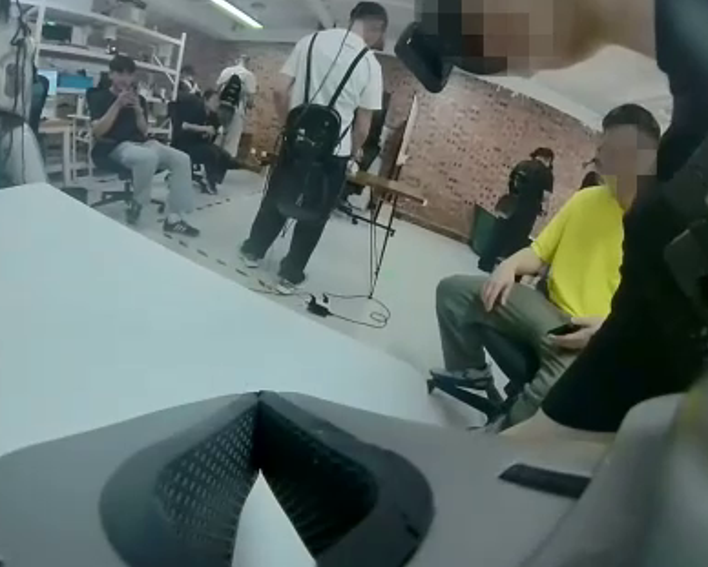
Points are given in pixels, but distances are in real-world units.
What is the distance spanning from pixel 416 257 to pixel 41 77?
3.545 metres

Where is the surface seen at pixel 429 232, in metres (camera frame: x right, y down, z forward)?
(1.229, -0.795, 4.527)

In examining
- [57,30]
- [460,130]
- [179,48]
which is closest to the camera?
[57,30]

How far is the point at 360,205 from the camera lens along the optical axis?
4204 millimetres

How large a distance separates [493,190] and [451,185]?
0.672 m

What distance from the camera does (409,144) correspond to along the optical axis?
4191 millimetres

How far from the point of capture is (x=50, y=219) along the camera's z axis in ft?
0.670

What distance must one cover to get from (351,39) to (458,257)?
3.122m

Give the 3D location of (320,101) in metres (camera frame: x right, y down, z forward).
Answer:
(-0.119, -0.889, 1.186)

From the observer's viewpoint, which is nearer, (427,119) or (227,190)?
(227,190)

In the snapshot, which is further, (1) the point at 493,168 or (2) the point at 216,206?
(1) the point at 493,168

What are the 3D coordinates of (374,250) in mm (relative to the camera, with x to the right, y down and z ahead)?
(211, -319, 2774)

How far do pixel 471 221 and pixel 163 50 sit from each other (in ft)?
17.565

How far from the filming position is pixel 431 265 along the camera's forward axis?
3.098 metres

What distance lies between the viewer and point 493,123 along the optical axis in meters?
3.876

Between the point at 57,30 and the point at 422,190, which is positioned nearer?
the point at 57,30

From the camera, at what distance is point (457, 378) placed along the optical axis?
49.60 inches

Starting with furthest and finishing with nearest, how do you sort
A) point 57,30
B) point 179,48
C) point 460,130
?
point 460,130 → point 179,48 → point 57,30

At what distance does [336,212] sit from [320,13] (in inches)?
119.80

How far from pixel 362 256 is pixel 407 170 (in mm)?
2449

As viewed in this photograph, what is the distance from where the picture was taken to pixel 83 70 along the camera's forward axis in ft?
4.989

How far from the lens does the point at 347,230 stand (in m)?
3.169

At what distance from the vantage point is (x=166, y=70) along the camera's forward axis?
7.892 feet
